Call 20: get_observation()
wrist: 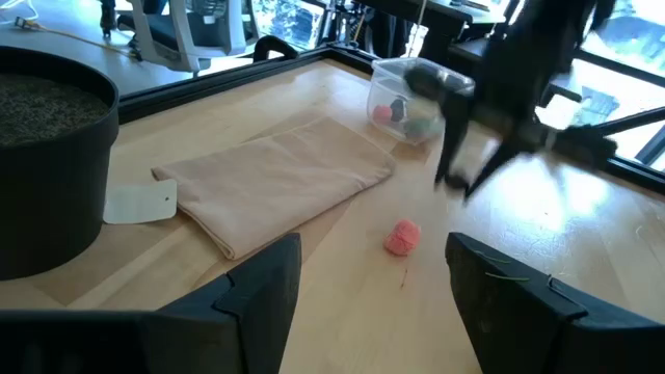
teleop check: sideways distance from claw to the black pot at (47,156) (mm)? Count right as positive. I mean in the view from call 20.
-144
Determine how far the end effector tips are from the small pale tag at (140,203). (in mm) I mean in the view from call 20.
208
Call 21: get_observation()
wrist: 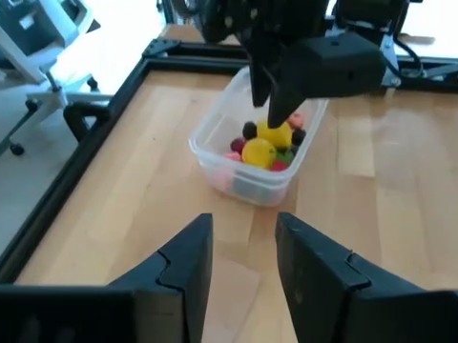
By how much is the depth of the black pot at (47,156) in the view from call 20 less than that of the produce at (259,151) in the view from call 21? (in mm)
213
